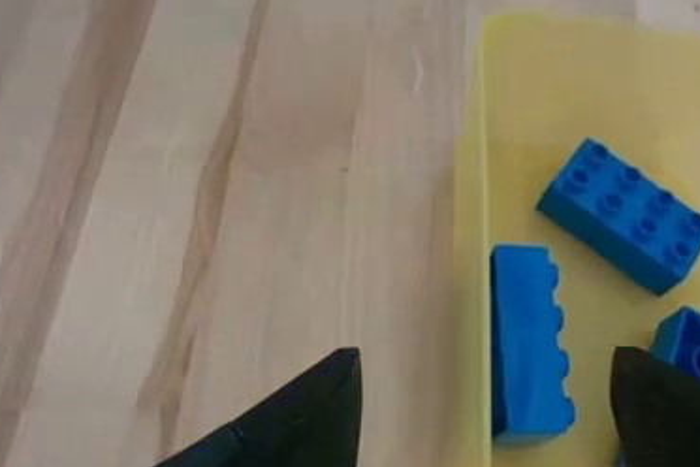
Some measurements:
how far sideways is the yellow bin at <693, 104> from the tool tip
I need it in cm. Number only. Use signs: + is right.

+9.7

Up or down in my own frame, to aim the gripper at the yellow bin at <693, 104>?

up

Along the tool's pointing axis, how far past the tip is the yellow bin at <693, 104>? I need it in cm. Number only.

15.7

